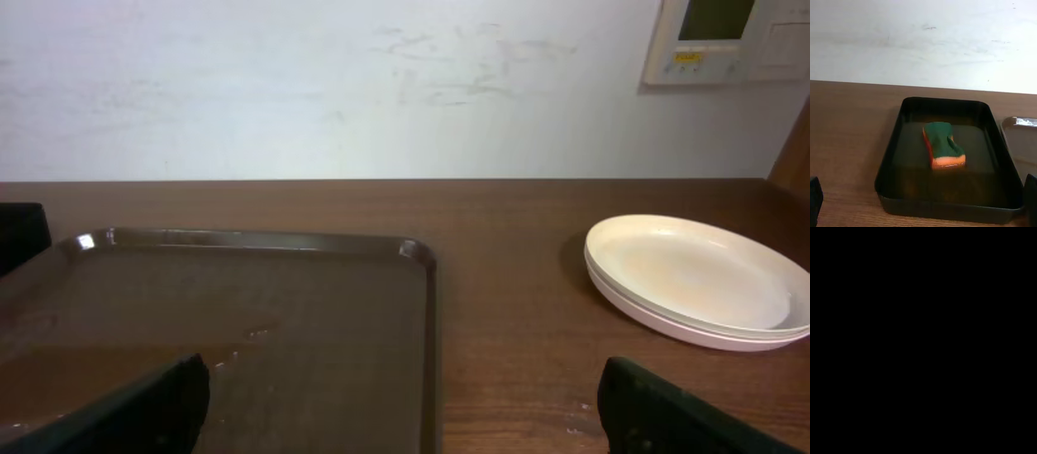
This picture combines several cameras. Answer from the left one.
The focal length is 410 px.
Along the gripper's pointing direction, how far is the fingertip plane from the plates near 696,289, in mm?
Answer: 259 millimeters
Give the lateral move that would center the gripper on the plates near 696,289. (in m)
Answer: Right by 0.281 meters
